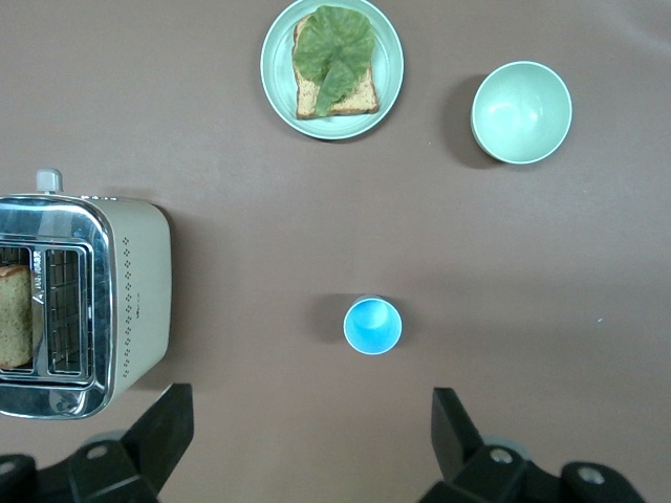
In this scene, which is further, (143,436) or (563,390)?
(563,390)

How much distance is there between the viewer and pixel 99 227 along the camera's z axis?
434 mm

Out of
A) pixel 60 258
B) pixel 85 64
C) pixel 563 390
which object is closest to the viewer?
pixel 60 258

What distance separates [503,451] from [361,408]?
56.8 centimetres

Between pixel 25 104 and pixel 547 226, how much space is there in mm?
794

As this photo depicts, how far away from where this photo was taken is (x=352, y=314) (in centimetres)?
61.4

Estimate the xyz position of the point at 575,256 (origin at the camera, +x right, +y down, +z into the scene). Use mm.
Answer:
(362, 0, 618)

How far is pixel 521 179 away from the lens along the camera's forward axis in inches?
23.82

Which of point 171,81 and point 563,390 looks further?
point 563,390

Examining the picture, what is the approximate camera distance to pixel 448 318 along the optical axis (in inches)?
24.66

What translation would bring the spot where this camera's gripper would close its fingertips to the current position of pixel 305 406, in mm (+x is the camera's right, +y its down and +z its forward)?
(-42, 175, 475)

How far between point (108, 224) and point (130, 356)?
0.165m

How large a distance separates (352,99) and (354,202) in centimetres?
14.7

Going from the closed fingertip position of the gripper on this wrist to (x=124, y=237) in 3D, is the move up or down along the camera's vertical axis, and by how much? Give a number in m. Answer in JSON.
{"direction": "up", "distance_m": 0.084}

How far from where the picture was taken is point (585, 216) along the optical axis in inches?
24.07

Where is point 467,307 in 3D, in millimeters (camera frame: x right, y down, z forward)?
(197, 79, 625)

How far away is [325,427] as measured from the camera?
643mm

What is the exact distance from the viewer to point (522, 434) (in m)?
0.647

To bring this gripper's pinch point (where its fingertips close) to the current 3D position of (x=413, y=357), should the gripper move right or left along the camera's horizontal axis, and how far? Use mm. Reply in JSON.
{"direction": "right", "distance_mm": 127}

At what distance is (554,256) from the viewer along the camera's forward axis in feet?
2.025

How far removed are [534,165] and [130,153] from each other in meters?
0.599

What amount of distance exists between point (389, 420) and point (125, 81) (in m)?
0.650

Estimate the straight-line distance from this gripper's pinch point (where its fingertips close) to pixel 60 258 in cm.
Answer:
41.2

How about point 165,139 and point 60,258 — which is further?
point 165,139

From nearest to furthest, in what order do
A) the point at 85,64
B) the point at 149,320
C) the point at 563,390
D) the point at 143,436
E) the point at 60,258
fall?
the point at 143,436
the point at 60,258
the point at 149,320
the point at 85,64
the point at 563,390

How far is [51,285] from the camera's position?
447 millimetres

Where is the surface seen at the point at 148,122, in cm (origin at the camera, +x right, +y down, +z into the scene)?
(-27.9, -19.7, 59.2)
